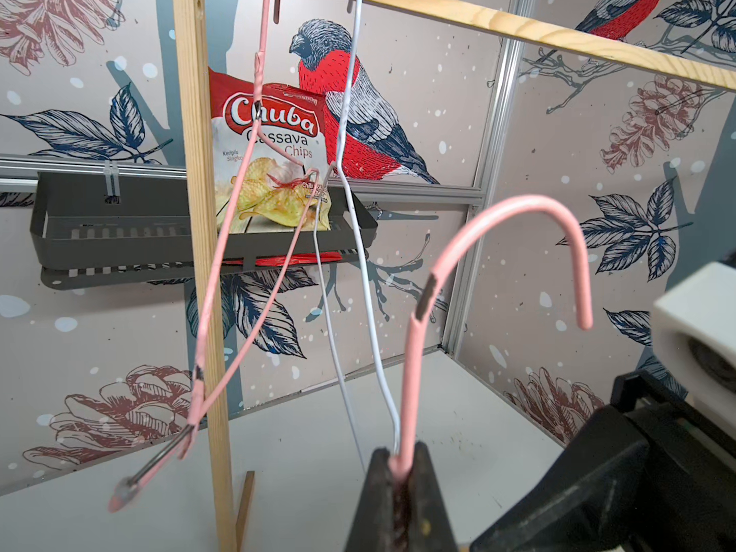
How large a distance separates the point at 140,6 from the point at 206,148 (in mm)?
351

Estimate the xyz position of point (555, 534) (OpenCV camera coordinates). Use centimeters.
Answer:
(6.7, 8.5, 11.8)

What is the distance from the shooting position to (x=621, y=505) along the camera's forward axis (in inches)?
4.95

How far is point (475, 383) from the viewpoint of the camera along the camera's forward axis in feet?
2.757

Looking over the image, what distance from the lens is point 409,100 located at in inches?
26.94

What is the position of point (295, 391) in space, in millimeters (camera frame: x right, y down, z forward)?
(-155, 238, 776)

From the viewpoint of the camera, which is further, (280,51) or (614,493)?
(280,51)

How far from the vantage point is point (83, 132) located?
467mm

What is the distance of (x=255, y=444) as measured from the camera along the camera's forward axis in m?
0.619

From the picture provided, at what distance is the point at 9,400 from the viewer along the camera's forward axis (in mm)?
520

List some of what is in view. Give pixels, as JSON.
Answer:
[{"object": "white hanger", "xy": [349, 75]}, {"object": "spare pink hanger", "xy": [257, 76]}]

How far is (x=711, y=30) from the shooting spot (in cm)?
47.8

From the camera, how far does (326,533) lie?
49.6 centimetres

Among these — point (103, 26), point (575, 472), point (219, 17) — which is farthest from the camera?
point (219, 17)

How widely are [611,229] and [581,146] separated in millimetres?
167

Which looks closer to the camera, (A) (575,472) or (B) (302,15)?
(A) (575,472)

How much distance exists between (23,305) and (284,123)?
42.4 cm

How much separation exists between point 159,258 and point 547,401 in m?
0.809
